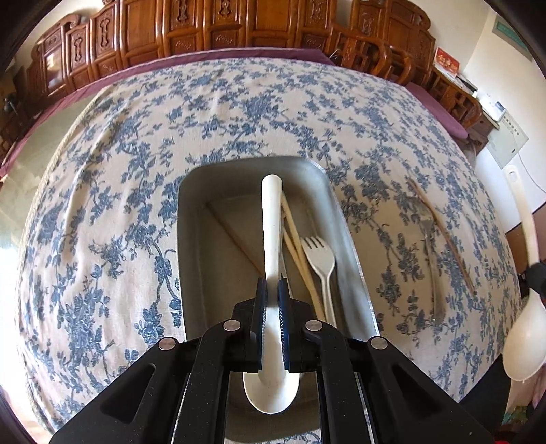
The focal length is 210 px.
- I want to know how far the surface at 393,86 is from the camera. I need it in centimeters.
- 47.9 cm
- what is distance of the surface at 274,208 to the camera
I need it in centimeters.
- 13.8 cm
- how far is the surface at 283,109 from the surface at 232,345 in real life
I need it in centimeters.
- 33.8 cm
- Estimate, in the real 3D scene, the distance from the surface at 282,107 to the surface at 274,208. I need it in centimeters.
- 25.5 cm
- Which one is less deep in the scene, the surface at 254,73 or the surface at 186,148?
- the surface at 186,148
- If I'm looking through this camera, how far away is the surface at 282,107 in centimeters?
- 30.4 cm
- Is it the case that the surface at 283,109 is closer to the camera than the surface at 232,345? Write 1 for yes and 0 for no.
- 0
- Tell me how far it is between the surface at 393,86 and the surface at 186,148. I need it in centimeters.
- 67.4 cm
